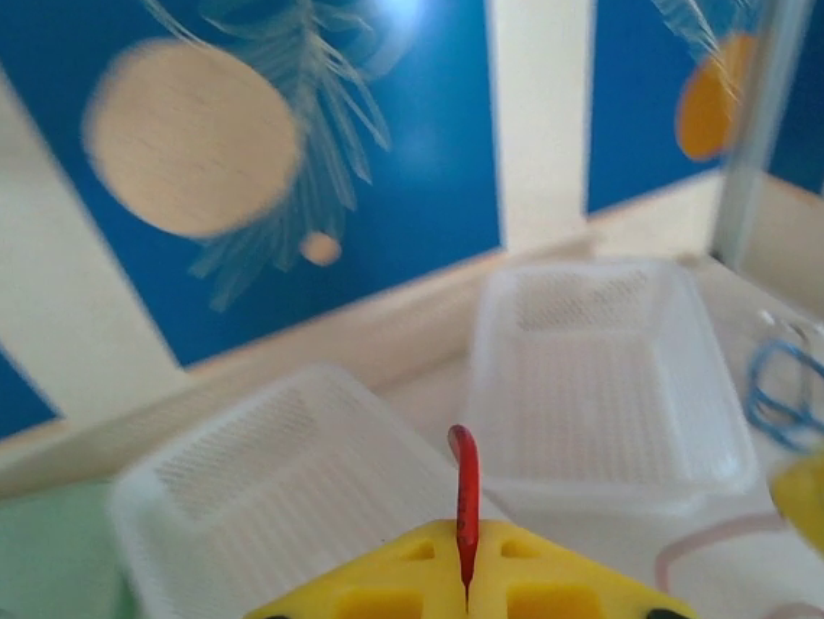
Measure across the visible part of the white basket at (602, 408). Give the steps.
Actual size ≈ 26.2 cm
Edges: (470, 386), (732, 386)
Apparent size = 732 − 470 = 262 px
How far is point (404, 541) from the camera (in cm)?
8.3
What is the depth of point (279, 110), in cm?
52.4
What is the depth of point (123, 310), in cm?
56.1
